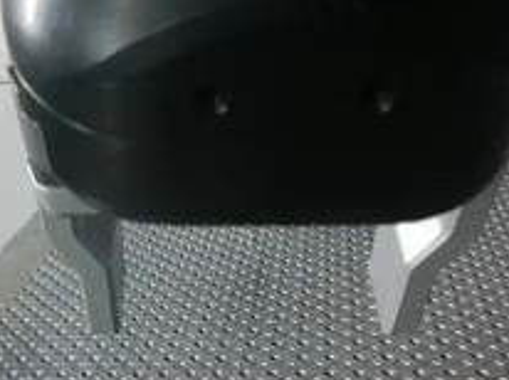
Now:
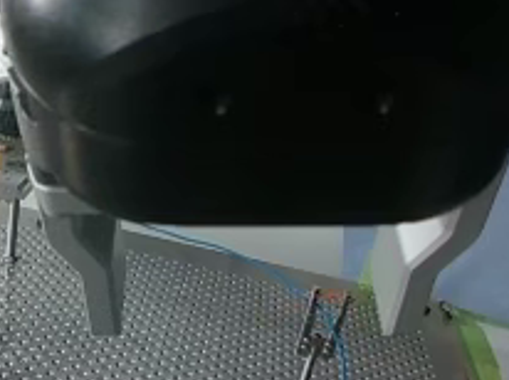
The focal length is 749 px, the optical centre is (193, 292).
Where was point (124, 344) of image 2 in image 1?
hidden
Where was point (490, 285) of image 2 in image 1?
out of view
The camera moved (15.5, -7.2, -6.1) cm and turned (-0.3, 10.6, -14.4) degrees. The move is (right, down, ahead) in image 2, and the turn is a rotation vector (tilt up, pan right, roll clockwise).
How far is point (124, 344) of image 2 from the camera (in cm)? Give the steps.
Match in image 1: hidden, so can't triangulate
Depth ~ 78.8 cm
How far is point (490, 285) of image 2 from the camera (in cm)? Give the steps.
Match in image 1: out of view, so can't triangulate
Depth ~ 119.2 cm
